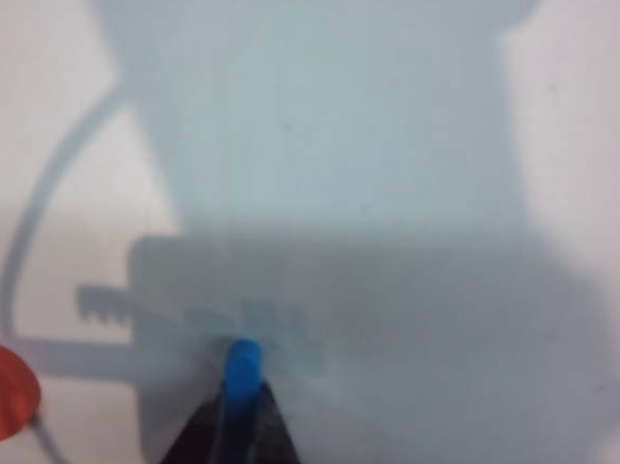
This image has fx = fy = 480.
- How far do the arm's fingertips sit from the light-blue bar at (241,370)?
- 0.005 meters
